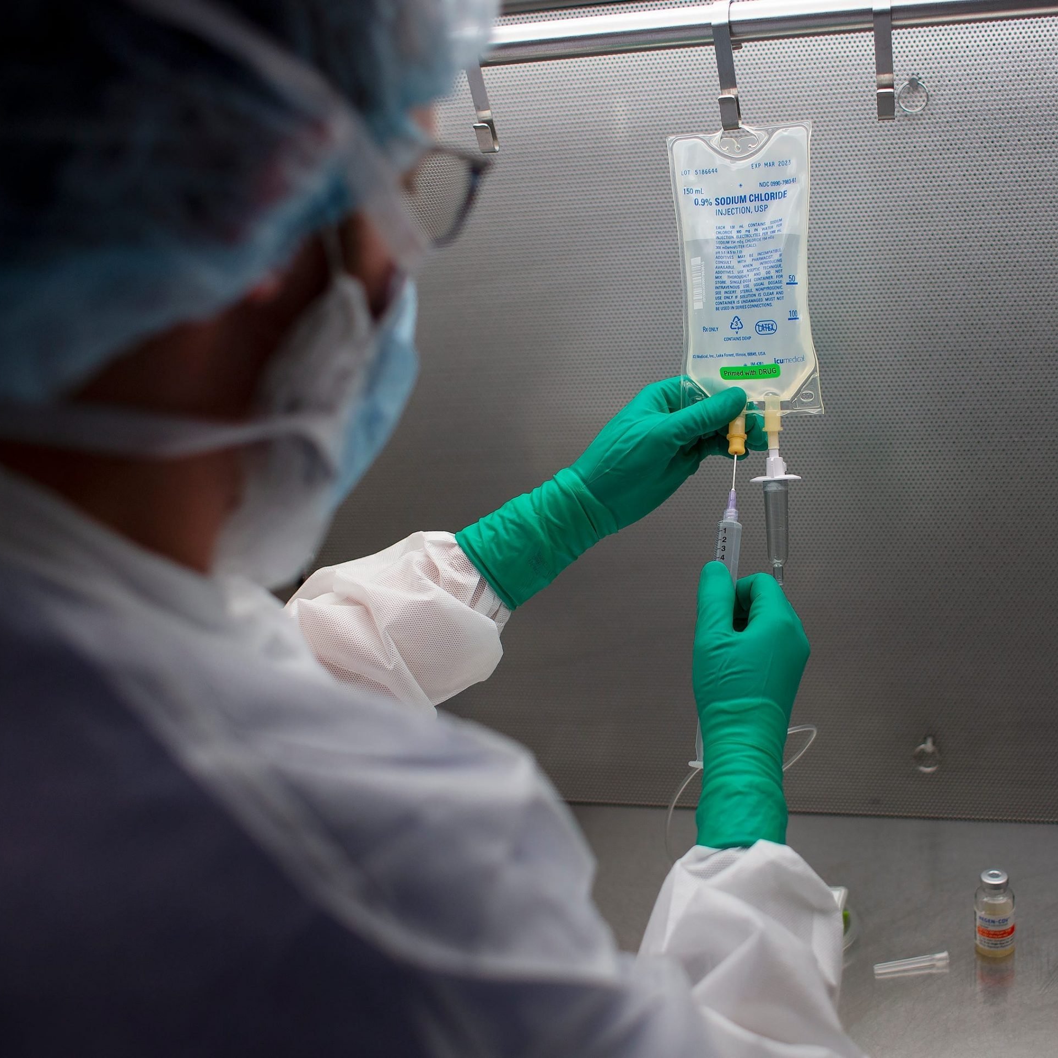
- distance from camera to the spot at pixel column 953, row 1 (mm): 658
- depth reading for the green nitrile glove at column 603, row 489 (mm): 778
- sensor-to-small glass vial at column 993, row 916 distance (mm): 762
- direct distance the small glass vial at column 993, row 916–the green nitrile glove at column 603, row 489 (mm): 361
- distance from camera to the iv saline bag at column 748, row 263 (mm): 736
